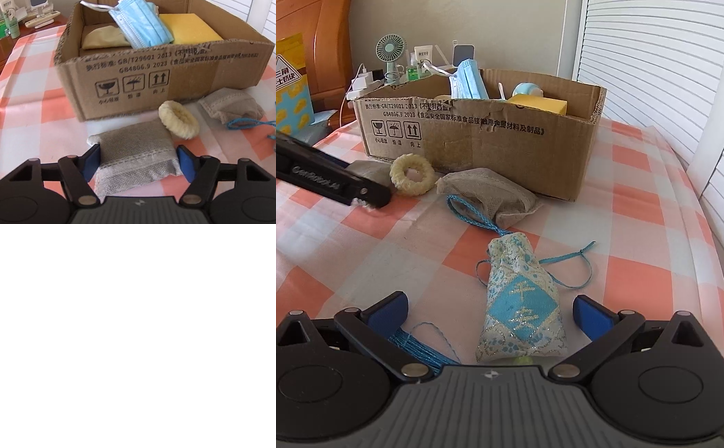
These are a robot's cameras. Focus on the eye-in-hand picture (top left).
* **measured depth of the cardboard box located at 165,72 (millimeters):** 155
* **line length the point at 124,188 to the yellow sponge located at 189,28 (millimeters):** 221
* **the yellow sponge located at 189,28 camera distance (millimeters):** 227
